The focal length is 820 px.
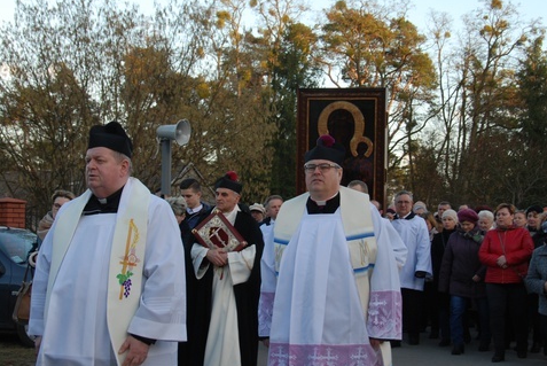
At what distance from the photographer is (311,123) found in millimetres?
17462

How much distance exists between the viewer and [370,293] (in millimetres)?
4980

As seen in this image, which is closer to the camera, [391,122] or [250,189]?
[250,189]

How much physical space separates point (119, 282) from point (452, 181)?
110ft

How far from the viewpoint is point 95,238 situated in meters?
4.09

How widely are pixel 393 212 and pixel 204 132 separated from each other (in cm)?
1509

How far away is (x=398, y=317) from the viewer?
195 inches

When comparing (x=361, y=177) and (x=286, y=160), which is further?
(x=286, y=160)

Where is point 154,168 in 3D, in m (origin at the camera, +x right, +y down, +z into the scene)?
(-3.53, -0.44, 24.27)

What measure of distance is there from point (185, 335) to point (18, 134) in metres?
20.4

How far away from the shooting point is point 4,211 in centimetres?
1825

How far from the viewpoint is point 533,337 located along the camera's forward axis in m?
11.0

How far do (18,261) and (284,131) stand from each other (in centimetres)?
3376

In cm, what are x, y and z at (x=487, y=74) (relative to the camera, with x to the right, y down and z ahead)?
(1052, -534, 4015)

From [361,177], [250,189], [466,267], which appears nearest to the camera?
[466,267]

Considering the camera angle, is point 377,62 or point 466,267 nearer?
point 466,267

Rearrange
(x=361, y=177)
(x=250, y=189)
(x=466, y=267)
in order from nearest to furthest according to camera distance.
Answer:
(x=466, y=267) → (x=361, y=177) → (x=250, y=189)

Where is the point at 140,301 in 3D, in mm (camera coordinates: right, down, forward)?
(-656, 583, 4028)

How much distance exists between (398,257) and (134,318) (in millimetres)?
3159

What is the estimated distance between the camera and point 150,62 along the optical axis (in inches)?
928

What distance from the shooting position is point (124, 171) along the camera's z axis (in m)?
4.29

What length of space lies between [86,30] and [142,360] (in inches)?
790

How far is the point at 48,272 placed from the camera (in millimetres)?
4280
